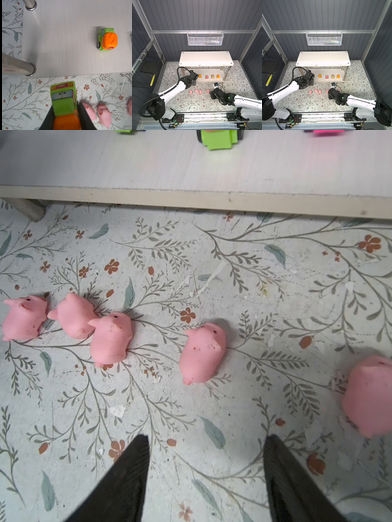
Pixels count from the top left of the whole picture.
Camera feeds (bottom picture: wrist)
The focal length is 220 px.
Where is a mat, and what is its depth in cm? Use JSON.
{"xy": [244, 283], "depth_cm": 19.7}
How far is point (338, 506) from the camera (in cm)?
14.3
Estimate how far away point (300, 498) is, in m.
0.061
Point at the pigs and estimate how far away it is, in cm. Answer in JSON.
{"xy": [203, 352], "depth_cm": 16.4}
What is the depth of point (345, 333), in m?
0.168
